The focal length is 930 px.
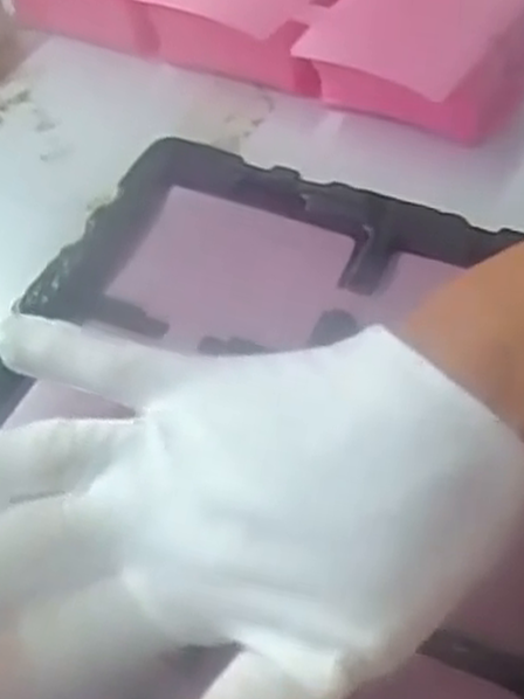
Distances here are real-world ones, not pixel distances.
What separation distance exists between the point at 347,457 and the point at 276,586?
1.43 inches

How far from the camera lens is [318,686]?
0.766ft

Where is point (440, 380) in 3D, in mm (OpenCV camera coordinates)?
(47, 8, 245)

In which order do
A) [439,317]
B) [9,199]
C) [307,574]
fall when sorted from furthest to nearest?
[9,199] > [439,317] > [307,574]

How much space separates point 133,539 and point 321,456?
5.5 centimetres

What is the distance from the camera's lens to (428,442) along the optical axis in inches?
9.43

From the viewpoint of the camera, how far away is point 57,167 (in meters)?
0.48

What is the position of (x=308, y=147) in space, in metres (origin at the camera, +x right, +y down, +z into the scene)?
(0.025, -0.110, 0.503)

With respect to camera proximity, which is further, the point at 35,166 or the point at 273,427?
the point at 35,166

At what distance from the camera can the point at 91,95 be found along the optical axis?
0.52 meters

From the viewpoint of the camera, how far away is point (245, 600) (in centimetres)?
23.9

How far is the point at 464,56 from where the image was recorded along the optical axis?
22.64 inches

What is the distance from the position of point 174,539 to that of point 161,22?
35.2 cm

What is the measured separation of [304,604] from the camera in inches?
9.27

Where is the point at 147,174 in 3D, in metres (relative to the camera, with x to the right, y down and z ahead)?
(-0.049, -0.076, 0.403)

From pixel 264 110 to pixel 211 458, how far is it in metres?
0.31

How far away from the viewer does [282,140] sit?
504mm

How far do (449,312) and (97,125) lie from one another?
297 mm

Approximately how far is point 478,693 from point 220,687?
81 millimetres

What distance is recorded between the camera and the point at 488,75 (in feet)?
1.76

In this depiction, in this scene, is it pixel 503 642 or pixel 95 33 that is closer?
pixel 503 642

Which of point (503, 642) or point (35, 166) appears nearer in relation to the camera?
point (503, 642)

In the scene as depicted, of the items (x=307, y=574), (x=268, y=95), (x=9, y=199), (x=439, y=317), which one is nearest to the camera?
(x=307, y=574)
